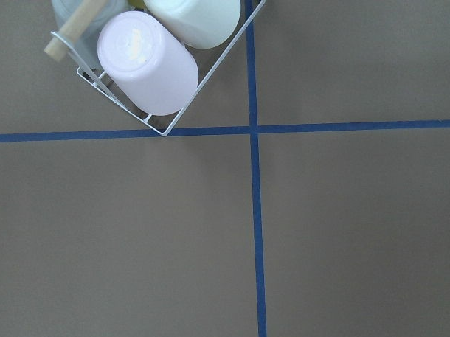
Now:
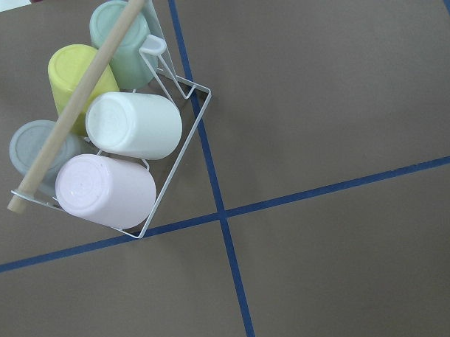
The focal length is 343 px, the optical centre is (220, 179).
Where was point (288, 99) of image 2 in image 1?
[350, 21]
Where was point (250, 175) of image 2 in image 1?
[292, 94]
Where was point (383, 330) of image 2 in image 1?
[389, 274]
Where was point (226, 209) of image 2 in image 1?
[259, 124]
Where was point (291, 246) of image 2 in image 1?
[317, 176]
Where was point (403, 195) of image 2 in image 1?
[444, 148]
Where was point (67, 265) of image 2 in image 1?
[83, 148]
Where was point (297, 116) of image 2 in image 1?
[356, 41]
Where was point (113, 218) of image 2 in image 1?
[153, 95]
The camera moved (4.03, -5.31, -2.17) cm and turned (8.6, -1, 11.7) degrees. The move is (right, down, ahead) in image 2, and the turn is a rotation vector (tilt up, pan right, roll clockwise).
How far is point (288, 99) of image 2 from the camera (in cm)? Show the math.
In image 1: (350, 21)
Lens distortion: small
Without the rotation = (350, 21) rotated by (-8.6, 1, -11.7) degrees = (321, 57)
Shift in y = 57 - 99 = -42 px
Pixels from centre = 57 - 179 = -122 px
Depth = (focal length · move down - pixels from centre · move ahead) / shift = (343 · (-5.31) - (-122) · (-2.17)) / (-42) = (-1821.33 - 264.74) / (-42) = -2086.07 / (-42) = 49.7 cm
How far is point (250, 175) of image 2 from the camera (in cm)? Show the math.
In image 1: (292, 94)
Lens distortion: small
Without the rotation = (292, 94) rotated by (-8.6, 1, -11.7) degrees = (283, 134)
Shift in y = 134 - 175 = -41 px
Pixels from centre = 134 - 179 = -45 px
Depth = (focal length · move down - pixels from centre · move ahead) / shift = (343 · (-5.31) - (-45) · (-2.17)) / (-41) = (-1821.33 - 97.65) / (-41) = -1918.98 / (-41) = 46.8 cm
